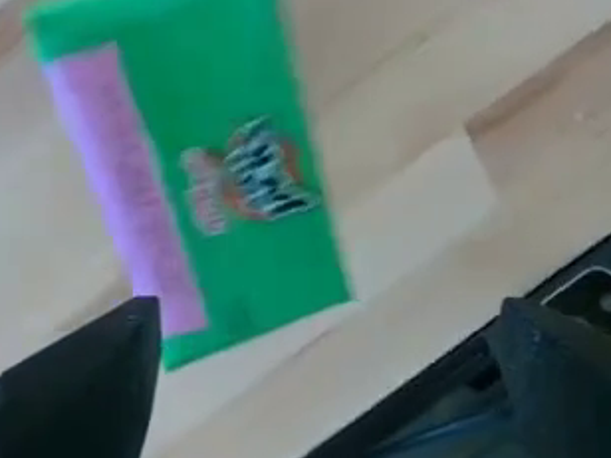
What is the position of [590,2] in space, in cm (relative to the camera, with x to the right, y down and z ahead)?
(11.6, -9.2, 26.4)

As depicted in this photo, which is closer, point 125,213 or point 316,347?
point 125,213

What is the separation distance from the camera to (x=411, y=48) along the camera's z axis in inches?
9.74

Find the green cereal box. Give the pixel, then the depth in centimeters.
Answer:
(187, 153), 11.0 centimeters

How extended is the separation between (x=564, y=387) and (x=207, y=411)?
215 millimetres

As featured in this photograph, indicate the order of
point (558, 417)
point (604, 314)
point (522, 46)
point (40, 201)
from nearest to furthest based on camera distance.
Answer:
point (558, 417) → point (40, 201) → point (522, 46) → point (604, 314)

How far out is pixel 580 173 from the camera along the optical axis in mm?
294

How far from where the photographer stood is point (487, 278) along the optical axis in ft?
0.984

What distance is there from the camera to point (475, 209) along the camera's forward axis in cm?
28.4

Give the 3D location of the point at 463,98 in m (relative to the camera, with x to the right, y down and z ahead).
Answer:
(0.064, -0.053, 0.262)

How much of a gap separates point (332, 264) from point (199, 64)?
0.046 m

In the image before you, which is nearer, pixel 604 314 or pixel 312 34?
pixel 312 34

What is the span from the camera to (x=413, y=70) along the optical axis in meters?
0.251

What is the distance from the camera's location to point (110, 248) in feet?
0.788

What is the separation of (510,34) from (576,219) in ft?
0.315

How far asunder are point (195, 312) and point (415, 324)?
0.629 ft

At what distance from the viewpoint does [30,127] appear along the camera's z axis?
0.216 m

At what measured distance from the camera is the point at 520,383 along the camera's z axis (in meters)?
0.100
